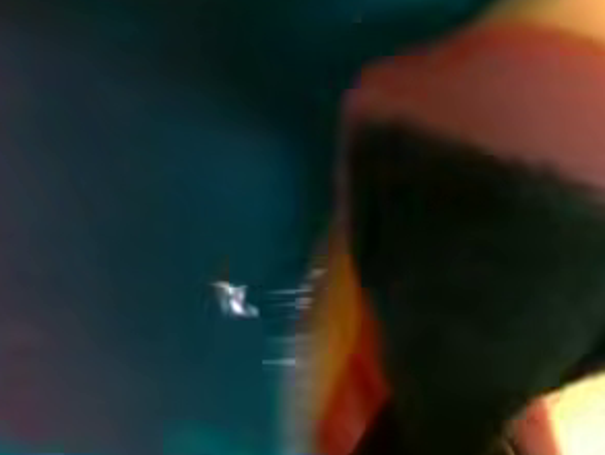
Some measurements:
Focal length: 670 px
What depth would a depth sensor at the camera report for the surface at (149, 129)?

10.9cm.

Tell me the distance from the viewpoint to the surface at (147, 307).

12.6cm.

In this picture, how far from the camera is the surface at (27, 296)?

12.8cm.

